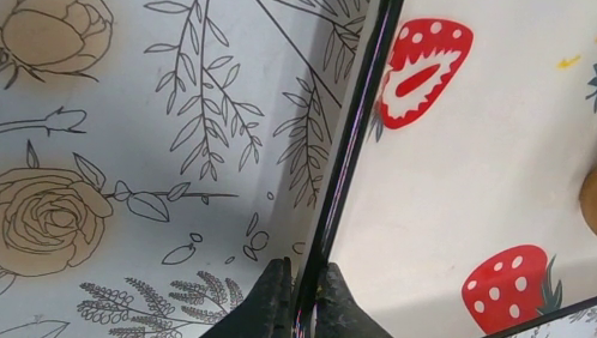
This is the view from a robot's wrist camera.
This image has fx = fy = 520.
From the camera's point of view, which is nearer: the spot at pixel (476, 36) or the spot at pixel (31, 72)? Return JSON.
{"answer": "spot at pixel (31, 72)"}
I'd like the distance from the camera to the spot at pixel (514, 0). Answer in m. Return JSON.
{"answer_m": 0.159}
What depth does the camera see the spot at pixel (441, 136) at? Answer in m. Return JSON.
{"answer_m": 0.166}
What distance separates the spot at pixel (138, 321) from the camera? Answer in m. Return JSON.
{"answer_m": 0.132}
